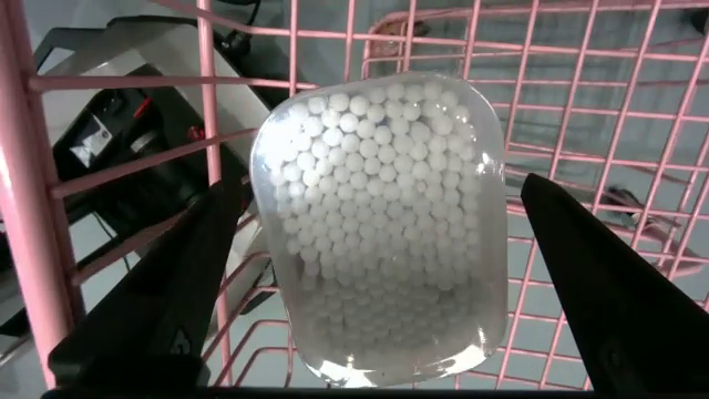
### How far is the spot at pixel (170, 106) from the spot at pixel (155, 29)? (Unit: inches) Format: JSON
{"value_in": 6.4}

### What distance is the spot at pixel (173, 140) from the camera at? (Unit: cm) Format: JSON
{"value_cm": 72.2}

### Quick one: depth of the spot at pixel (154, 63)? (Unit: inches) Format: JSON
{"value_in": 23.6}

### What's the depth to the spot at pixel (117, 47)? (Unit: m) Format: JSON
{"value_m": 0.603}

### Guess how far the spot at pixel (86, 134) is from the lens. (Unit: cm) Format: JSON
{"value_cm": 75.7}

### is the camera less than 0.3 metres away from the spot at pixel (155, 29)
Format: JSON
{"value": false}

